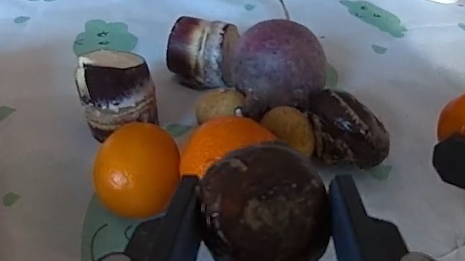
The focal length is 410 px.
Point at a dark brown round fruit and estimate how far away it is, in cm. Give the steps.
Position in the image: (266, 216)
Opposite edges: (202, 220), (329, 204)
Size in pixels = √((329 − 202)² + (220 − 204)²) = 128 px
True size ≈ 3.4 cm
Distance = focal length × true size ÷ size in pixels = 410 × 3.4 ÷ 128 = 10.9 cm
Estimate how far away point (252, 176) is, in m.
0.104
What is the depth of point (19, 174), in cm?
16.4
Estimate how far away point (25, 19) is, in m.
0.277
